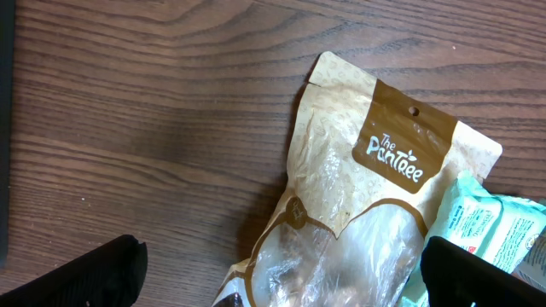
Q1. jaws right of the tan Pantree snack bag at [381, 150]?
A. No
B. Yes
A1. A.

Q2. Toward which side of the frame must the teal wipes pack at [493, 224] be moved to get to the tan Pantree snack bag at [381, 150]? Pick left or right.
A. right
B. left
A2. B.

Q3. Would the fingertips overshoot the tan Pantree snack bag at [381, 150] if the gripper advanced 220 mm?
A. Yes
B. No
A3. A.

Q4. To get to the teal wipes pack at [493, 224], what vertical direction in the photo does the tan Pantree snack bag at [381, 150] need to move in?
A. up
B. down
A4. B.

